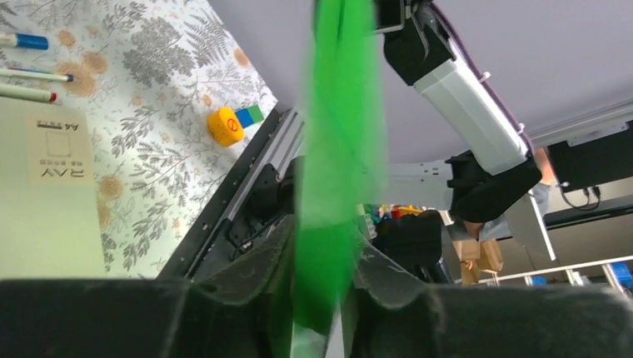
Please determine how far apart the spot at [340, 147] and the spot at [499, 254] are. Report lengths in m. ~3.691 m
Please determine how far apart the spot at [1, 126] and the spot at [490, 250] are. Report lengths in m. ~3.482 m
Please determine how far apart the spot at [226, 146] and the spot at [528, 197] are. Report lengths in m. ~0.811 m
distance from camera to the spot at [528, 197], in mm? ~959 mm
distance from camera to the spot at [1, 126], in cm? ~35.2 cm
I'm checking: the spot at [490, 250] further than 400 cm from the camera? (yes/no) no
